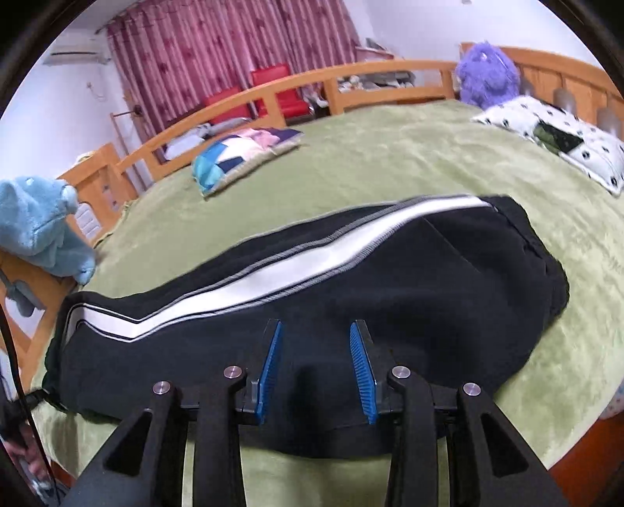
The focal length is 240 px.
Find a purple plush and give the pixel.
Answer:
(488, 73)

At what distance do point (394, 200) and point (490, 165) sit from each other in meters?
0.272

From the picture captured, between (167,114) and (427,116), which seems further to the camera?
(167,114)

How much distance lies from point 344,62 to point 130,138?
239.2cm

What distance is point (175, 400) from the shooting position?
0.062m

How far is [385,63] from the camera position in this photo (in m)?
0.797

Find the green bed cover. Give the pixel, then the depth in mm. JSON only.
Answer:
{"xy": [390, 155], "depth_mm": 505}

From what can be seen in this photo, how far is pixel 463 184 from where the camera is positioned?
0.347m

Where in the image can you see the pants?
(272, 273)

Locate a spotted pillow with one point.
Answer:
(566, 144)

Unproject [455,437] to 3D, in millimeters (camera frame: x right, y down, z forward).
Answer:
(46, 57, 54)

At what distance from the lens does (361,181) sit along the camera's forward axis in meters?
0.435

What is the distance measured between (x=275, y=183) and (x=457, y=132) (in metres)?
0.575

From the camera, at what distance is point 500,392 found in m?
0.126

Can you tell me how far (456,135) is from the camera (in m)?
0.548

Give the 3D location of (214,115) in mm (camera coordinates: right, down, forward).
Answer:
(-462, -674, 862)

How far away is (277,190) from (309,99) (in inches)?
64.57

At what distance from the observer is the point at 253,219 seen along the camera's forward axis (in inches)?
16.95

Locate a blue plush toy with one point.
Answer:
[34,226]

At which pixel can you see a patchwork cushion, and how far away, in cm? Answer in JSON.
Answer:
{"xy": [242, 151], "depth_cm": 62.0}

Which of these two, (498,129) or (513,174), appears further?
(498,129)

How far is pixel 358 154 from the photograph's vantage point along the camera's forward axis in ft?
1.809

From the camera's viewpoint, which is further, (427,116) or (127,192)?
(127,192)
